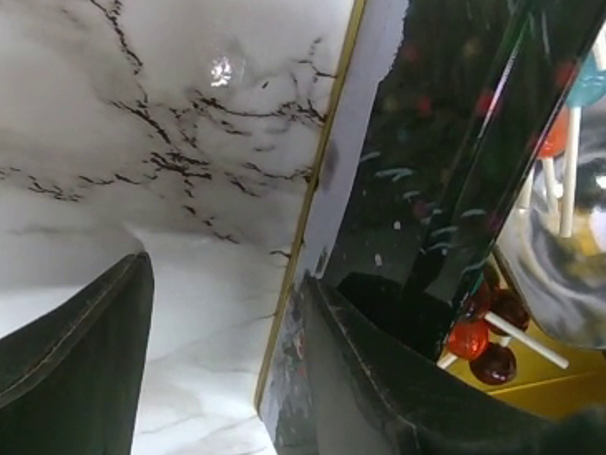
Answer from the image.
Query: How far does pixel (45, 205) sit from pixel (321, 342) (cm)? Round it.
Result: ~6 centimetres
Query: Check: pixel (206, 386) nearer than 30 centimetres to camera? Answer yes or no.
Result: Yes
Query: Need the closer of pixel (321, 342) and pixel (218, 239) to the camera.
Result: Pixel (321, 342)
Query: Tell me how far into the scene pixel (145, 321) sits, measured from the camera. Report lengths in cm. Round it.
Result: ~15 centimetres
